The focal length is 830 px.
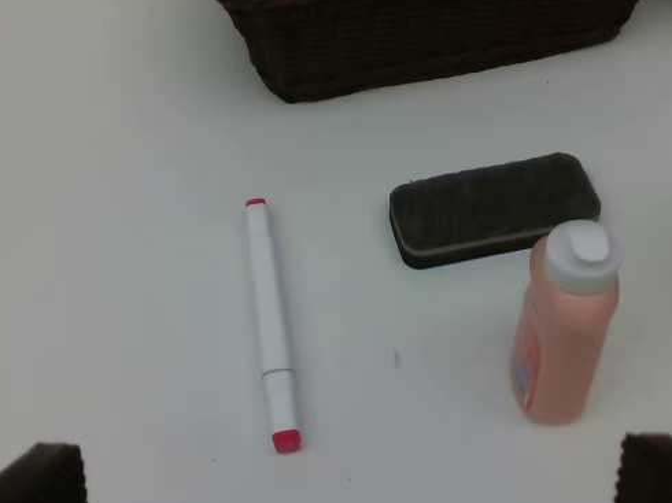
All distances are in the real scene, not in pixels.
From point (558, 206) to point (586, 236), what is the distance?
0.139 metres

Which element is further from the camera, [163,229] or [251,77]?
[251,77]

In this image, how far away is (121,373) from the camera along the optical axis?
42.0cm

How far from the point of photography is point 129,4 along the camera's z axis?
610 millimetres

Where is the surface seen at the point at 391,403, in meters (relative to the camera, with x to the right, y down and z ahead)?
(0.027, 0.074, 0.402)

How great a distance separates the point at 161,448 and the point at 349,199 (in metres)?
0.179

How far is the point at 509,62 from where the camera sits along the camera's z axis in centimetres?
54.8

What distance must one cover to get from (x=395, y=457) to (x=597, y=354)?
103 millimetres

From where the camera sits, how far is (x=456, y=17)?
1.642 ft

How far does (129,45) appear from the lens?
0.581 m

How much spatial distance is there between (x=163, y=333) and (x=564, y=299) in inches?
8.28

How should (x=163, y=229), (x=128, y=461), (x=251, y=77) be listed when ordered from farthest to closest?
(x=251, y=77)
(x=163, y=229)
(x=128, y=461)

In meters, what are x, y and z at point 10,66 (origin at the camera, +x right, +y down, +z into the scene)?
(-0.223, -0.127, 0.574)

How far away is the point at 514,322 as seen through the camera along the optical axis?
0.427m

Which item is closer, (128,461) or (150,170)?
(128,461)

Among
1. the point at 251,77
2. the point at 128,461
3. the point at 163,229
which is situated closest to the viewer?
the point at 128,461

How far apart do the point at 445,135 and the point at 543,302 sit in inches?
7.97

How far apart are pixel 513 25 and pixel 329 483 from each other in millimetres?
304

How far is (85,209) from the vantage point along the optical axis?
19.30 inches

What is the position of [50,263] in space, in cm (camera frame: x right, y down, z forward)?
(-16.0, 0.7, 46.6)

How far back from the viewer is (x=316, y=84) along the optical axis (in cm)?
52.4

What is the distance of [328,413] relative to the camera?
1.314 feet

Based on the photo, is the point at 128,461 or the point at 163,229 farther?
the point at 163,229
